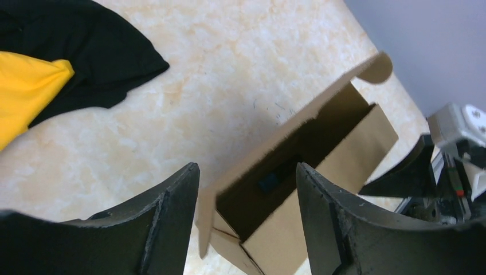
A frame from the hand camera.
The box at column 349, row 143 is the target; the vertical direction the black cloth at column 53, row 30 needs to travel in the image is down.
With the camera unmoved, the horizontal direction the box at column 349, row 143 must move in to be centred is left.
If the black cloth at column 53, row 30 were picked up and set down at the box at column 349, row 143, it would have traveled across the image to the right.
